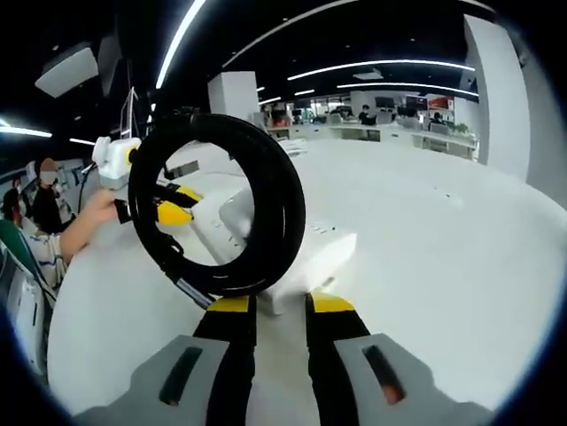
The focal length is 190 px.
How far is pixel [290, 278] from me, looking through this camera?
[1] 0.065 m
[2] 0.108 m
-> [2]
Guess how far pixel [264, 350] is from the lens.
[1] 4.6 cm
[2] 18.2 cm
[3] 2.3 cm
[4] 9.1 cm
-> [4]
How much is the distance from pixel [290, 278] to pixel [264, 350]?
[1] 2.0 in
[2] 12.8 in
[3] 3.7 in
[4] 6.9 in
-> [1]
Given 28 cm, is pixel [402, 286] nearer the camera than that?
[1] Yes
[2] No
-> [1]
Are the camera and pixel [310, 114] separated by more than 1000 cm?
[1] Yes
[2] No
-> [2]
